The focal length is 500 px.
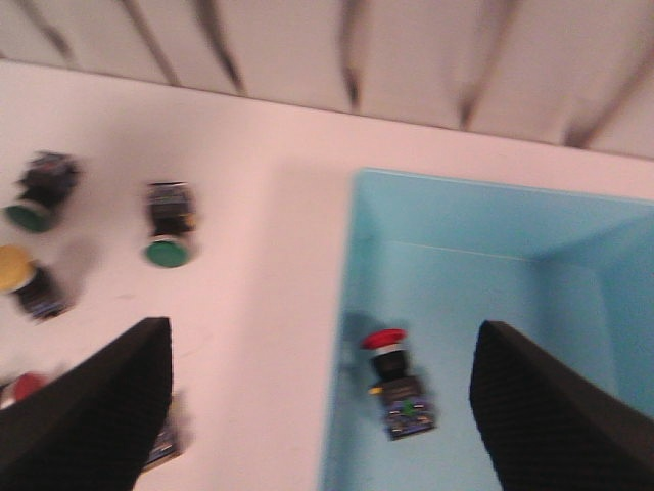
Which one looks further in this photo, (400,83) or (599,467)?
(400,83)

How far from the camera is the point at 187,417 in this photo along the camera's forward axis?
0.404 meters

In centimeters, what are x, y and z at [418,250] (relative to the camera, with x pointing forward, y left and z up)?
(46.8, -8.8, -1.5)

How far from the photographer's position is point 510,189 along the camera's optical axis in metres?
0.378

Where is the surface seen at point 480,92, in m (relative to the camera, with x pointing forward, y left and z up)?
(0.489, -0.152, 0.136)

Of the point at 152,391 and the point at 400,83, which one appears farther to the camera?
the point at 400,83

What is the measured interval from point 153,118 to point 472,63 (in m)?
0.332

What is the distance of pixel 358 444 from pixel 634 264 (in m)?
0.260

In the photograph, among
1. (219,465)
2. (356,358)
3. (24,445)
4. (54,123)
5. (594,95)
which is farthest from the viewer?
(54,123)

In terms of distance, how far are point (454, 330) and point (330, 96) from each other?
0.876 ft

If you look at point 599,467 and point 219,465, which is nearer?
point 599,467

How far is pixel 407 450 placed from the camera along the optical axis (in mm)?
393

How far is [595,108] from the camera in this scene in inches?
18.78

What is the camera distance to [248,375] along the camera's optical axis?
0.419m

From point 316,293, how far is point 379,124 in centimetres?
20.3

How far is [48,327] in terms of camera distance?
43.8 centimetres

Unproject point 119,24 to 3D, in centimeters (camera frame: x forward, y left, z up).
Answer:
(48.8, 19.7, 20.1)

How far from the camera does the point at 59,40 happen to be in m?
0.548

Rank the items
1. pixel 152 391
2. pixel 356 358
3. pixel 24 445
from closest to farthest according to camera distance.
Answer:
pixel 24 445
pixel 152 391
pixel 356 358

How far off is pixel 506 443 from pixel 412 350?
332mm

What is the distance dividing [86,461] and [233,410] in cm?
34.6

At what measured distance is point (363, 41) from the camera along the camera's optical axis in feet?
1.476

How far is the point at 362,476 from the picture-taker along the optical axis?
384mm
